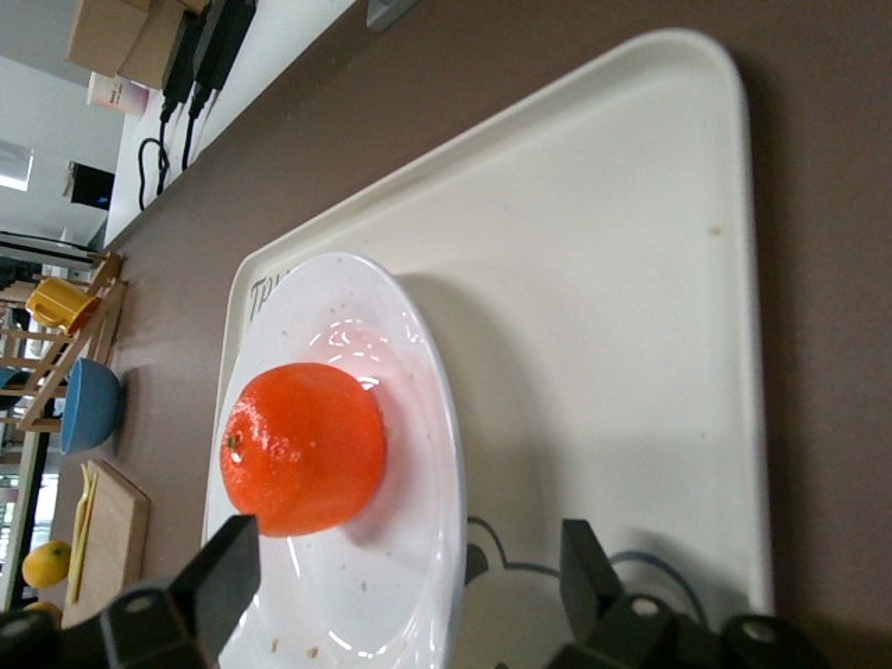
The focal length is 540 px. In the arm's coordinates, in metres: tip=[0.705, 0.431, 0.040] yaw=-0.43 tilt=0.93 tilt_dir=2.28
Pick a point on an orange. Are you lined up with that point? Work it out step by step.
Orange: at (304, 450)
Spot straight below the gripper: (448, 529)
Offset right in the picture ~ -0.061 m
Offset up in the picture ~ 0.026 m
Picture right, in the arm's axes = (cos(yaw), sin(yaw)) = (cos(-0.43), sin(-0.43)) = (0.909, -0.417)
Picture up, in the arm's axes = (-sin(yaw), cos(yaw)) = (0.417, 0.909)
Move = offset right * picture right + offset up * picture up = -0.061 * (0.909, -0.417) + 0.026 * (0.417, 0.909) = (-0.045, 0.049) m
Target = tip + move = (0.705, 0.431) + (-0.045, 0.049) = (0.660, 0.480) m
Distance to move = sqrt((-0.045)**2 + 0.049**2) = 0.067 m
Lined up (within 0.02 m)? 0.067 >= 0.02, so no
